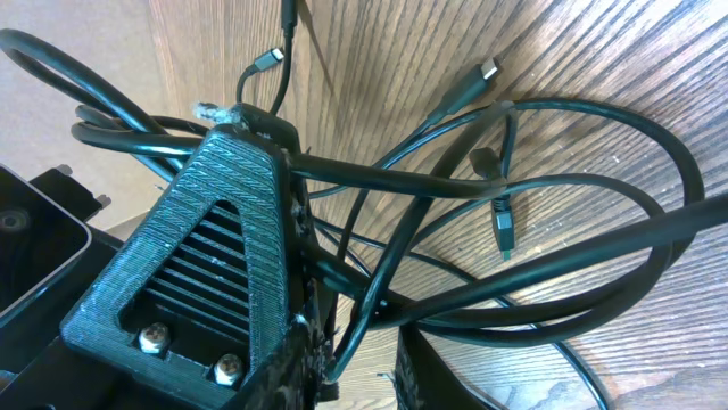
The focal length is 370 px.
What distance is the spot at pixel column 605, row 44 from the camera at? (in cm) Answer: 13.1 centimetres
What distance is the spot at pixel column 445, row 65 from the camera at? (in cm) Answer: 18.2 centimetres
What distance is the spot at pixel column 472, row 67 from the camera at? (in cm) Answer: 17.2 centimetres
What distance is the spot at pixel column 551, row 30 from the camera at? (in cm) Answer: 14.1 centimetres
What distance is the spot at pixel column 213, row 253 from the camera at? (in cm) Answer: 8.5 centimetres
